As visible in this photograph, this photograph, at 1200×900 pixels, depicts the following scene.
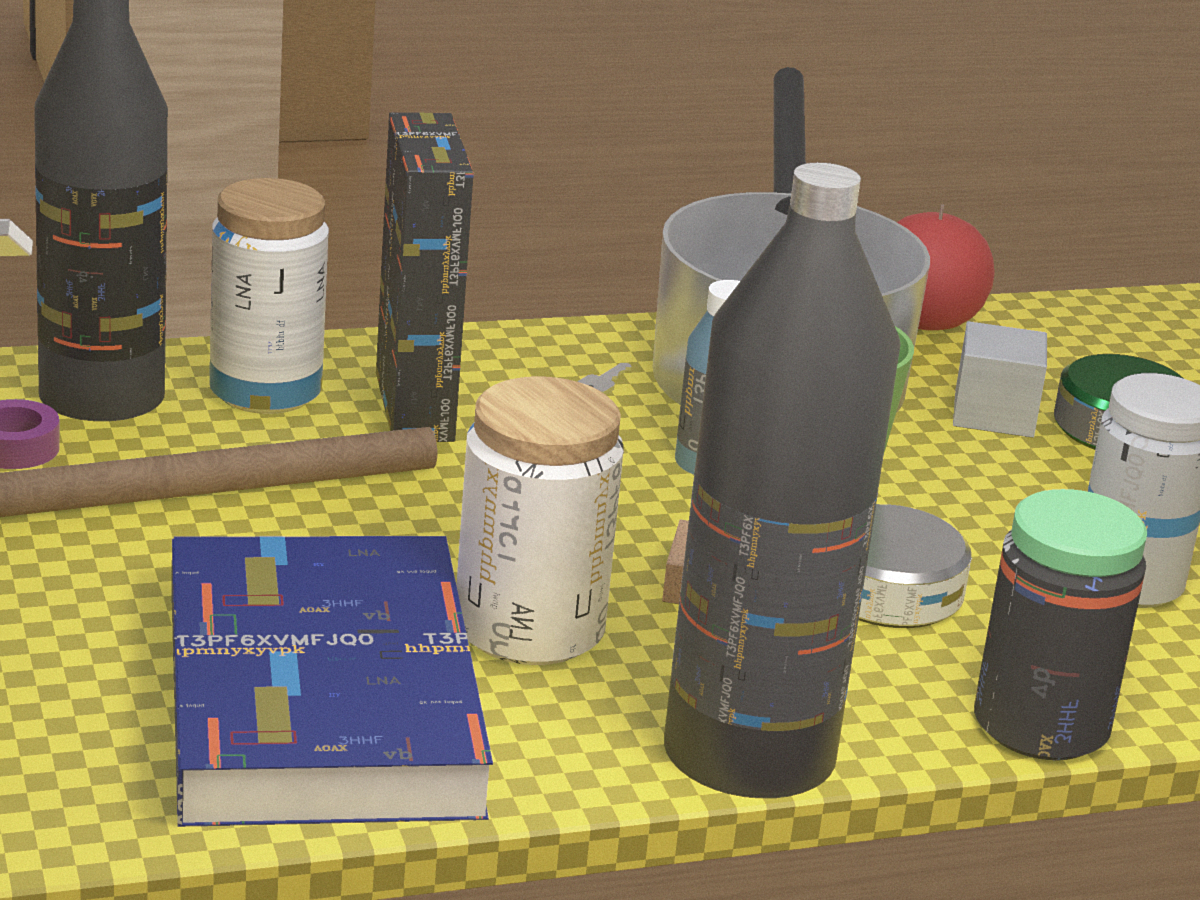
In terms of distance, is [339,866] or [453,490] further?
[453,490]

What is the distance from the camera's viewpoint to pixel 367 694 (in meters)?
1.29

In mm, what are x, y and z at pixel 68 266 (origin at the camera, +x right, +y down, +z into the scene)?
(-310, -107, 1538)

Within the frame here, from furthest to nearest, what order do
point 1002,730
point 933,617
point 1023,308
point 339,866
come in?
1. point 1023,308
2. point 933,617
3. point 1002,730
4. point 339,866

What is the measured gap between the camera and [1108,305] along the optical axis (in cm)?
186.7

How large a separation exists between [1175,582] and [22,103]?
288.1 cm

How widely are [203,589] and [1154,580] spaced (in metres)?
0.53

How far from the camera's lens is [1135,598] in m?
1.31

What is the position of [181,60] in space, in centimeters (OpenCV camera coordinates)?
(-42.1, -39.2, 266.0)

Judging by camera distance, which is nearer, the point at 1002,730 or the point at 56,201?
the point at 1002,730

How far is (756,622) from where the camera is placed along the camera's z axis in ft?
4.10

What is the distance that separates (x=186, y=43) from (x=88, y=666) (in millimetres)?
1413

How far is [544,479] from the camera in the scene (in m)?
1.33

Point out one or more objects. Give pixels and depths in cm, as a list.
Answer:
- bottle (783, 504): 121.9 cm

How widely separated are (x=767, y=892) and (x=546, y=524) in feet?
3.86

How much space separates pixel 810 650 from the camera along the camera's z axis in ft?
4.13

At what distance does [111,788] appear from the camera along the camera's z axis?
1.26m

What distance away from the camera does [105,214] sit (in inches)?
59.91
